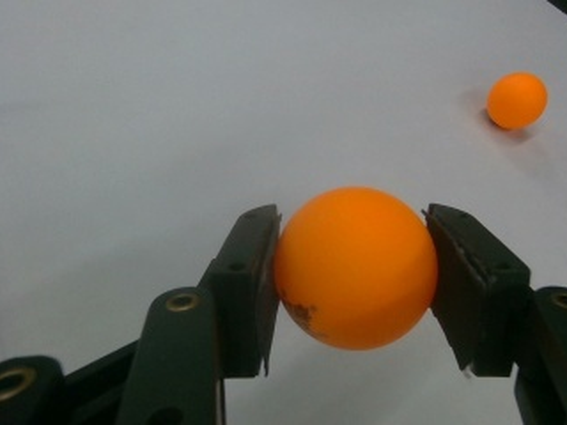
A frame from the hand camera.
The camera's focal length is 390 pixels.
**For this image, is the camera closer to the surface at [20, 158] or not, when compared with the surface at [310, 239]? Yes or no?**
No.

**depth of the orange ball at pixel [353, 266]
Give it in centimetres. Leave out the unit.**
7.5

**How far are the surface at [236, 92] and the orange ball at pixel [353, 266] from each other (centimetres)? Leave out the unit.**
20.8

**For this image, determine the depth of the surface at [236, 92]. Give it in centimetres. Leave out the unit.**
25.8

**From the surface at [362, 280], how far is the surface at [20, 158] (centimetres)? Leave out the unit.**
20.2

**Range to the surface at [277, 75] (centimetres)? Leave out the unit.**
27.4

